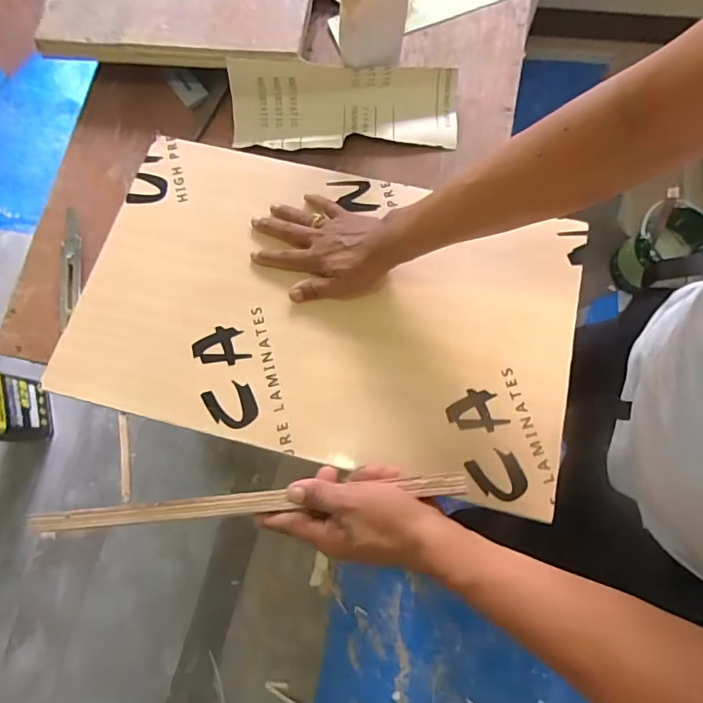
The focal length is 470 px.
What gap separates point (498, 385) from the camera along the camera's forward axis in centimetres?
53.1

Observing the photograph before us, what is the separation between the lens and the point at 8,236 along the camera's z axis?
149.4 centimetres

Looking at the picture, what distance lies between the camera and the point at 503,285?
577 millimetres

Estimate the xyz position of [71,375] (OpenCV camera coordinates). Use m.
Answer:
(-0.315, 0.027, 0.534)

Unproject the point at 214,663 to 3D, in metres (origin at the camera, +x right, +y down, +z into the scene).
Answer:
(-0.357, 0.814, 1.239)

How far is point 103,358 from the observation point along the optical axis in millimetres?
540

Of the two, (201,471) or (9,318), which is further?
(201,471)

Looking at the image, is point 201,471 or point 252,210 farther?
point 201,471

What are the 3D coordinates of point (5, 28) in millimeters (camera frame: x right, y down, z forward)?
(-1104, -1033, 1517)

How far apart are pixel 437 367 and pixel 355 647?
3.318 feet

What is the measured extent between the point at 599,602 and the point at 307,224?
47.2 centimetres

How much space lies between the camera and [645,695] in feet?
0.93

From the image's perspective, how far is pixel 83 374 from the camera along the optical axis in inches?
21.01

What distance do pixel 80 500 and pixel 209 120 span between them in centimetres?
110.5

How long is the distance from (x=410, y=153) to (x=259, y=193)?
214mm

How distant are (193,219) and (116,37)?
0.917 ft

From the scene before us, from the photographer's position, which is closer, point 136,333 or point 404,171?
point 136,333

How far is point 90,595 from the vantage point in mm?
1273

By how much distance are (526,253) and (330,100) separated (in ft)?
1.10

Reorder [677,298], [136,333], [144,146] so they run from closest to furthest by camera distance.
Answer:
[677,298] → [136,333] → [144,146]

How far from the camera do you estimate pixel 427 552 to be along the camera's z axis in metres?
0.35

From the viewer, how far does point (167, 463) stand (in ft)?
4.06

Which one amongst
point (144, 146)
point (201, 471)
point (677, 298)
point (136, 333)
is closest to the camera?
point (677, 298)
